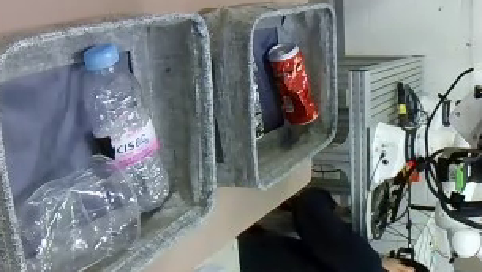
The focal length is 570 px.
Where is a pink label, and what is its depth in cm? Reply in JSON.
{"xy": [135, 146], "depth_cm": 52.2}
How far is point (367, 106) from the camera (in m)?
1.924
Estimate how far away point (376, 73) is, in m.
1.994
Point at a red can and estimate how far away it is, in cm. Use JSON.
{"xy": [285, 59], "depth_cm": 83.0}
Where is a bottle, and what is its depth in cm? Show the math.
Pixel: (117, 109)
Edge pixels: (96, 137), (152, 118)
Size in pixels = √((152 - 96)² + (137 - 118)²) = 59 px
Physical size ≈ 5.6 cm
Distance = focal length × physical size / size in pixels = 570 × 5.6 / 59 = 54.1 cm
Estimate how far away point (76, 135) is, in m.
0.507
